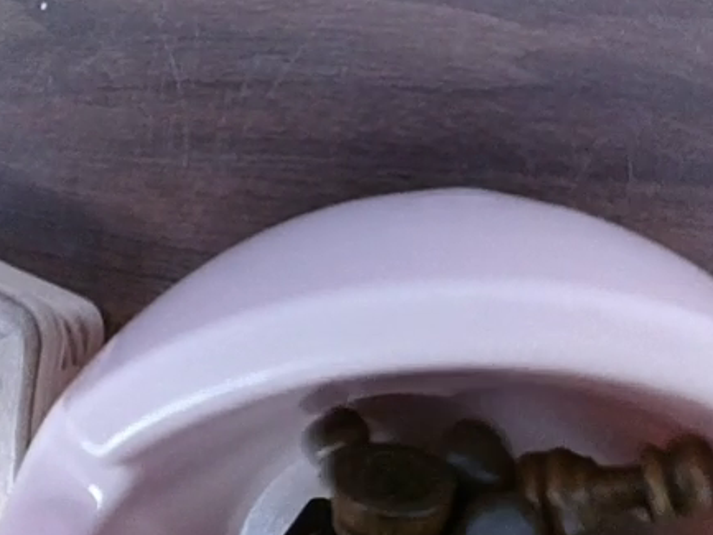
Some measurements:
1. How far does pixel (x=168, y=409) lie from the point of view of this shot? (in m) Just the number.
0.055
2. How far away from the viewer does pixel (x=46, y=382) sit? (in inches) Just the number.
3.5
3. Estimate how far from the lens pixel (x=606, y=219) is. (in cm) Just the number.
9.6
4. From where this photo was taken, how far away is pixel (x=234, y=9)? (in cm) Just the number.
10.6
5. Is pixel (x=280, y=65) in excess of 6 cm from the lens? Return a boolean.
true
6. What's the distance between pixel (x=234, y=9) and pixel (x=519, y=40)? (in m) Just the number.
0.059
